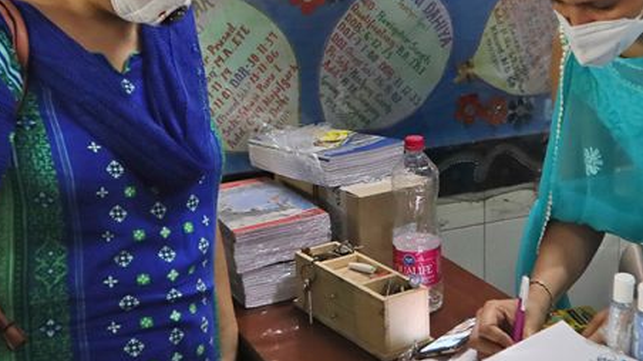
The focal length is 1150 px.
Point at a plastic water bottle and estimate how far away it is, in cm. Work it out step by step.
Location: (418, 222)
Opposite edges: (413, 134), (431, 311)
Apparent size = √((431 - 413)² + (311 - 134)²) = 178 px
Real size ≈ 24.7 cm
Depth = focal length × real size / apparent size = 1150 × 24.7 / 178 = 159.6 cm
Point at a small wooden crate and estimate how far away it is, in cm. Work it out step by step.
Location: (360, 299)
Opposite edges: (296, 260), (427, 337)
Apparent size = √((427 - 296)² + (337 - 260)²) = 152 px
Real size ≈ 17.6 cm
Depth = focal length × real size / apparent size = 1150 × 17.6 / 152 = 133.2 cm
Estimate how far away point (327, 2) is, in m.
1.713
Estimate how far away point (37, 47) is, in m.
1.067
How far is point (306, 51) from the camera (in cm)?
170.6
